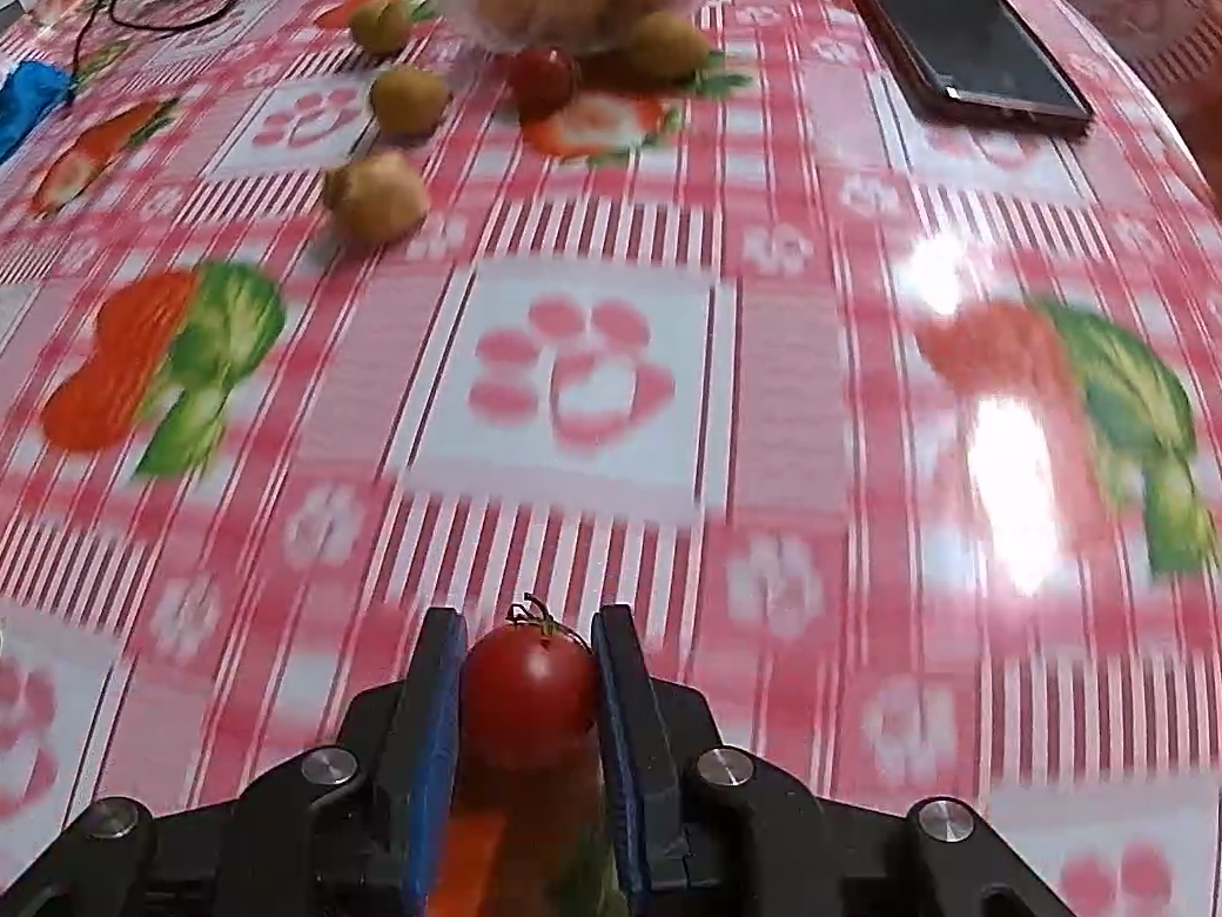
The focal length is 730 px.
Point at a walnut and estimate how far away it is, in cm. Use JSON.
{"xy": [378, 196], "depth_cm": 18.9}
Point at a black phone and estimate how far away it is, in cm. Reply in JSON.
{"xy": [957, 37], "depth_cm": 21.8}
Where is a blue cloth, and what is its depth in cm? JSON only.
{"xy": [6, 124], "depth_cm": 33.4}
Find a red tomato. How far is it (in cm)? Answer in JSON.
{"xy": [528, 693], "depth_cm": 10.3}
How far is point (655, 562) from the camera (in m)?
0.14
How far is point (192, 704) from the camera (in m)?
0.14
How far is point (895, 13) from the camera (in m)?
0.23
